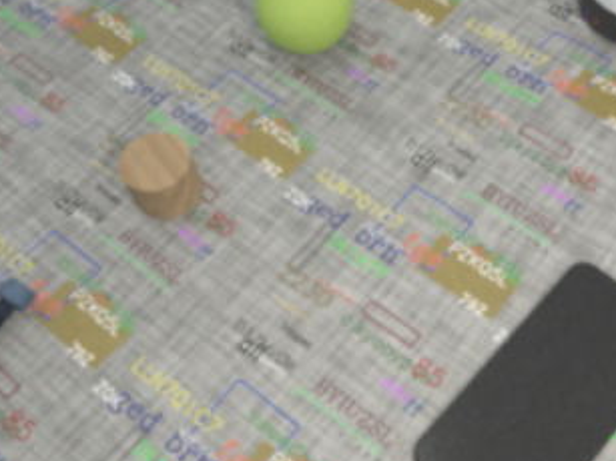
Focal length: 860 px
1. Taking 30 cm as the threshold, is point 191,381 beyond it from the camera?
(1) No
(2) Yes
(2)
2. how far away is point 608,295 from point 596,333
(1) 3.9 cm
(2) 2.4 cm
(2)
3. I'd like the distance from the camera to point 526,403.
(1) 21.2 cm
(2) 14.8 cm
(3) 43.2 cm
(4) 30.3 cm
(3)
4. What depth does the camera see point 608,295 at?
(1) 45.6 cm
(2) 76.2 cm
(1)
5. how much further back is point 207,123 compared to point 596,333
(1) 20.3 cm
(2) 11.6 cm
(2)
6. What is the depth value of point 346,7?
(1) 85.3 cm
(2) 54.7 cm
(2)
